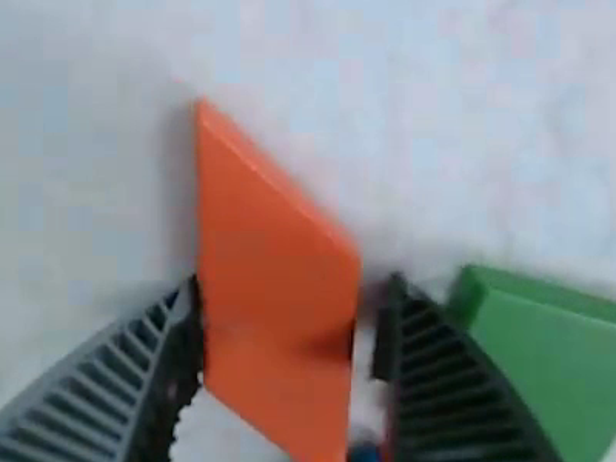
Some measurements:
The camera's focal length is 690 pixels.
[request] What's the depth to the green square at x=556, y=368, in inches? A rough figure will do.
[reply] 5 in
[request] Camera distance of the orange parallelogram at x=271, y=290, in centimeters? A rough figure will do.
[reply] 11 cm
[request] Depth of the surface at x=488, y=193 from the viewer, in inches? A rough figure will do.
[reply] 4 in
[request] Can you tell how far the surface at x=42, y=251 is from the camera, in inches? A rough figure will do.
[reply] 4 in
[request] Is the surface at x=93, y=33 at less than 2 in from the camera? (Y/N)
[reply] N
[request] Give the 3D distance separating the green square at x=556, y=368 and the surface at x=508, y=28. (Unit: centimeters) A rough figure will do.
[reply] 6 cm
